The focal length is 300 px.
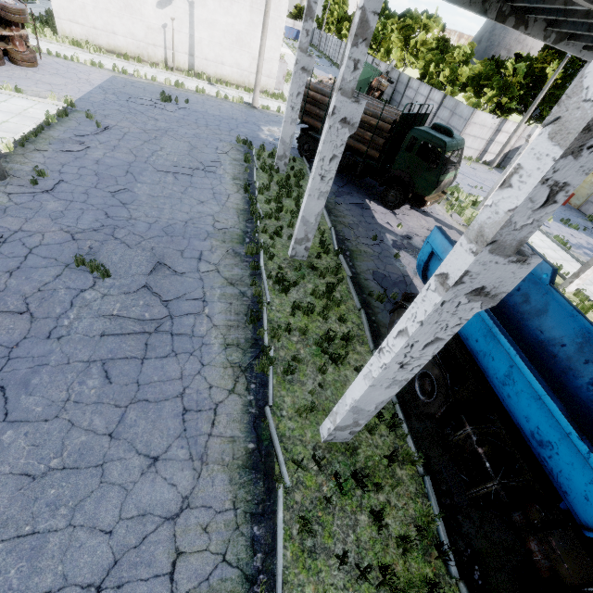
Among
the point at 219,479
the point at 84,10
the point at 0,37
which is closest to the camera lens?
the point at 219,479

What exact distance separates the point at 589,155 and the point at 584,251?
22178 mm

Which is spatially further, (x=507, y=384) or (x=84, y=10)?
(x=84, y=10)

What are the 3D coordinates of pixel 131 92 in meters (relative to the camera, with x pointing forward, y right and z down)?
(17.97, -10.02, -12.38)

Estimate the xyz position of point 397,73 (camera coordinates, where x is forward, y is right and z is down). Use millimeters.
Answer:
(37875, 12842, -28465)

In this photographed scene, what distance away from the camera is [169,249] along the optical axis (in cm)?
896

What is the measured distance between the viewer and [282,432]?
5.97 metres

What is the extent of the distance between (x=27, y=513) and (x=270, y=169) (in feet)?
47.7

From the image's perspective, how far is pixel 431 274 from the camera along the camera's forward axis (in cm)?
725

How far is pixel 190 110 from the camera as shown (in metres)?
18.4

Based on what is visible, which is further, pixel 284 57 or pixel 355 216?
pixel 284 57

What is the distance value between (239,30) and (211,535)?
102 ft

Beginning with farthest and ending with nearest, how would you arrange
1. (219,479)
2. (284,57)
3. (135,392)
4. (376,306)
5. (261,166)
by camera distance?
(284,57)
(261,166)
(376,306)
(135,392)
(219,479)

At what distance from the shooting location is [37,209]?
876 centimetres

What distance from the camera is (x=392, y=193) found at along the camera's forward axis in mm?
14641

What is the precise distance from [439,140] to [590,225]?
19.1 meters

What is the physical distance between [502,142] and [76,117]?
3339cm

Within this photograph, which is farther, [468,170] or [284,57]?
[284,57]

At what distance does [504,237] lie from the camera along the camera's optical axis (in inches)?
105

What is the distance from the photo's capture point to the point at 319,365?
707 centimetres

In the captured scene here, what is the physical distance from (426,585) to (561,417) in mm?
3236

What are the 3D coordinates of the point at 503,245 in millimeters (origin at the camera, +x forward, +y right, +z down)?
(2727, 1904, -473)

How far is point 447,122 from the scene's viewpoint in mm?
28906
